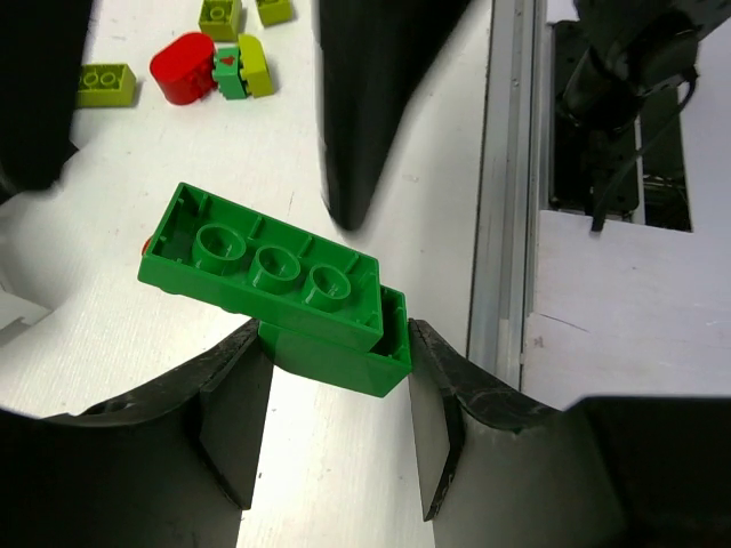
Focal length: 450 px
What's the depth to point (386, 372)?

13.5cm

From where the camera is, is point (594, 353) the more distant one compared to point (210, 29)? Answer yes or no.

No

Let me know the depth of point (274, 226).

13.4cm

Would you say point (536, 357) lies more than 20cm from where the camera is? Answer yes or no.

Yes

